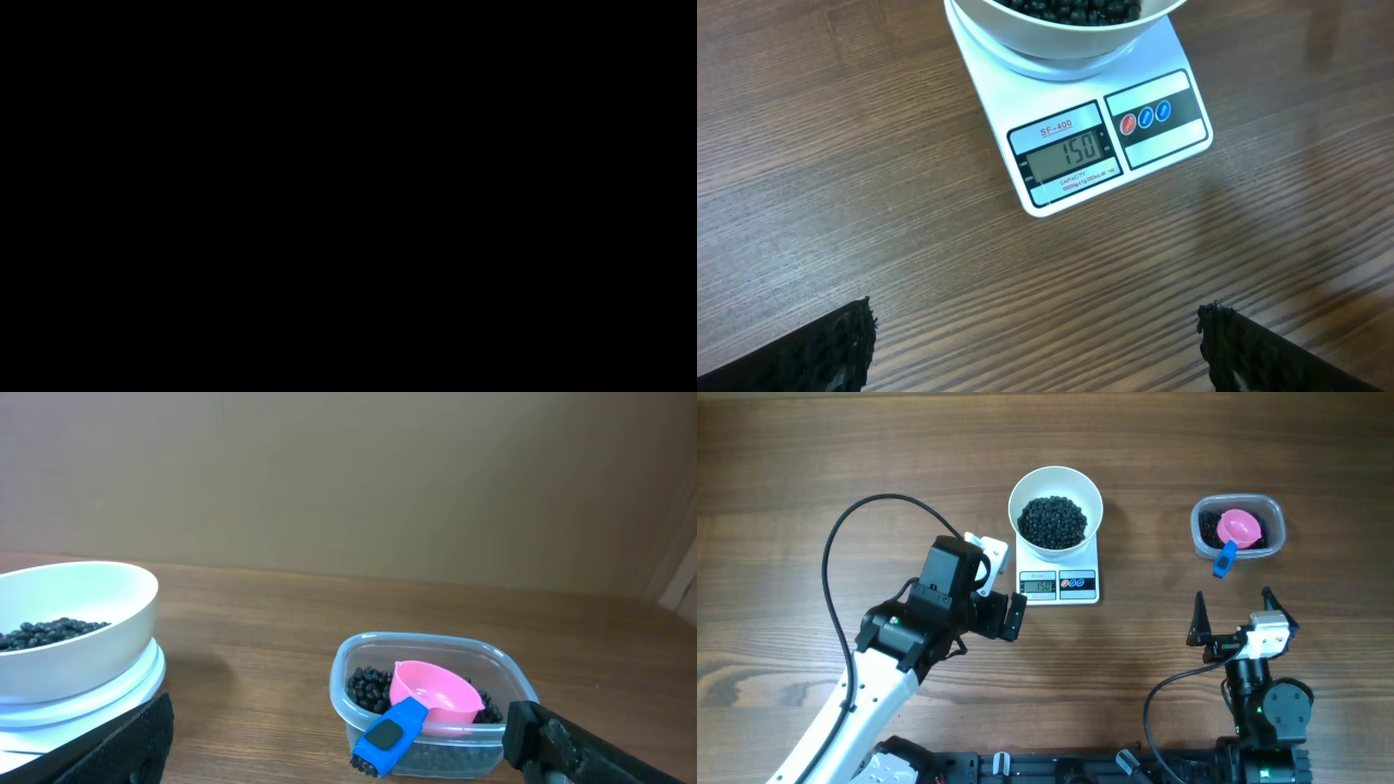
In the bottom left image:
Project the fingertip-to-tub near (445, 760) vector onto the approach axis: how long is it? 10.8cm.
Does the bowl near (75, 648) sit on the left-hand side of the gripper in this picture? Yes.
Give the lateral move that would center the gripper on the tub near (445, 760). Something like 7.2cm to the right.
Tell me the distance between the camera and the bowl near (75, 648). Its depth is about 25.3cm.
